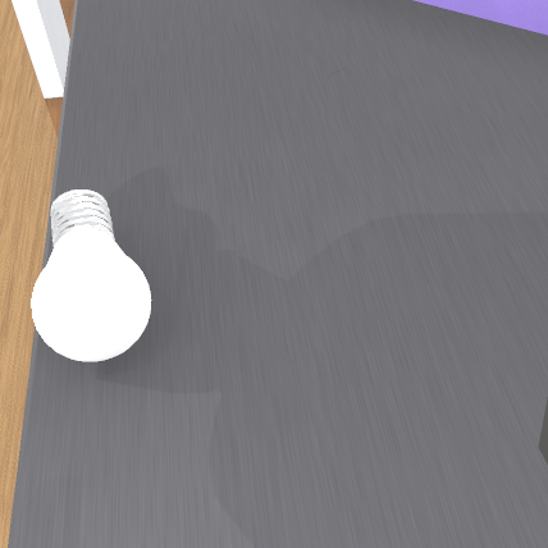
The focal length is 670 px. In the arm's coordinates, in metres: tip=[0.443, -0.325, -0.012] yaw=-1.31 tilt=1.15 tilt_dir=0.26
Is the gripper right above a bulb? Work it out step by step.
Bulb: at (88, 284)
Where the gripper would land if lowered vertically: (233, 536)
Offset right in the picture ≈ -0.033 m
Offset up in the picture ≈ 0.049 m
Picture right, in the arm's axes = (cos(yaw), sin(yaw)) = (cos(-1.31), sin(-1.31)) = (0.258, -0.966)
Picture up, in the arm's axes = (-sin(yaw), cos(yaw)) = (0.966, 0.258)
Move = offset right × picture right + offset up × picture up = -0.033 × (0.258, -0.966) + 0.049 × (0.966, 0.258) = (0.039, 0.045) m
Goal = tip + move = (0.443, -0.325) + (0.039, 0.045) = (0.482, -0.280) m
Length of the move = √(0.039² + 0.045²) = 0.060 m
Lined up (within 0.02 m)? 0.060 ≥ 0.02, so no
